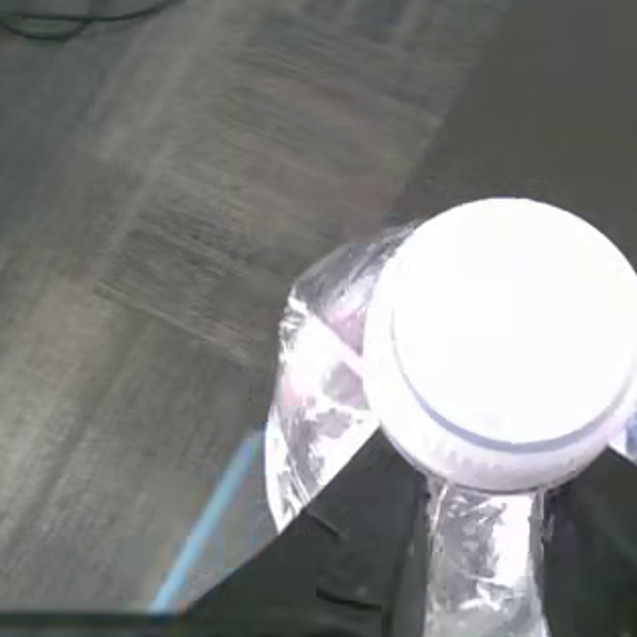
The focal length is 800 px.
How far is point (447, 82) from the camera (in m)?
1.33
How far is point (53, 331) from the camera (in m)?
1.21
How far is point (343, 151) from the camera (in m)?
1.29
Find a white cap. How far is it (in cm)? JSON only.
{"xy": [510, 337], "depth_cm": 7.9}
